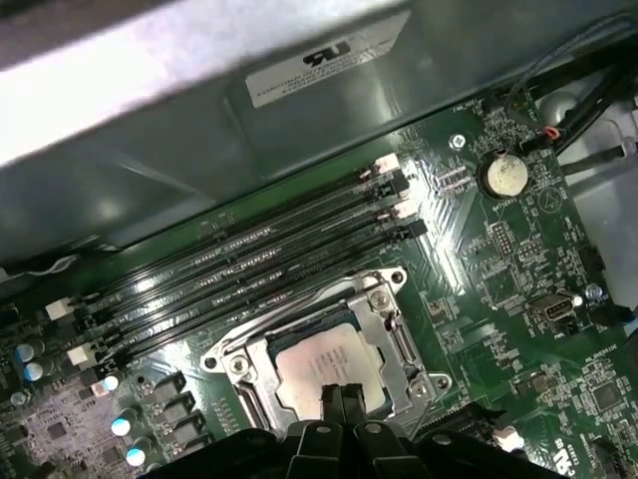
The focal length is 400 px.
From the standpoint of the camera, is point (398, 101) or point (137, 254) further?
point (137, 254)

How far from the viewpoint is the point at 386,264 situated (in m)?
0.187

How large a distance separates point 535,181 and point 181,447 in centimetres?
21.0

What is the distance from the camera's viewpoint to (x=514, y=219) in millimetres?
191

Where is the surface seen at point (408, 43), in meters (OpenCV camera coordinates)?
(0.019, -0.042, 0.081)

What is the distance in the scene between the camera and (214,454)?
0.295 ft

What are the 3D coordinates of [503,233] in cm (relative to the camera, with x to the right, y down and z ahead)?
(9.0, -0.6, 19.1)

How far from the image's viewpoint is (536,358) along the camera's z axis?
19.5 cm

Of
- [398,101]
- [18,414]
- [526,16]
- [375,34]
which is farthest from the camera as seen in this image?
[18,414]

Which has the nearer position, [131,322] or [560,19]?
[560,19]

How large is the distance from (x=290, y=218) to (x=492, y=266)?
101 millimetres

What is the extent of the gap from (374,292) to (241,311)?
0.201 ft

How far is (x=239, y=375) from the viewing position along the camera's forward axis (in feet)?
0.588

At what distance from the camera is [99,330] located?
16.9 centimetres

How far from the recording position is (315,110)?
3.98 inches

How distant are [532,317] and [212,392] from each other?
6.24 inches

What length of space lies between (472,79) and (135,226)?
14.8 cm

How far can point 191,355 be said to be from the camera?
0.181m

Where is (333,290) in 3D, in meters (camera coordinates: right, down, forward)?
(0.007, 0.021, 0.182)

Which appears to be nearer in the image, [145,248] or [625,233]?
[145,248]

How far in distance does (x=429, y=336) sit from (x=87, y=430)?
164 mm

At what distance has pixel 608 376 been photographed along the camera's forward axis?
0.650 feet

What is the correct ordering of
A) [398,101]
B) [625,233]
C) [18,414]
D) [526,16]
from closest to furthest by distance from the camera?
[526,16], [398,101], [18,414], [625,233]
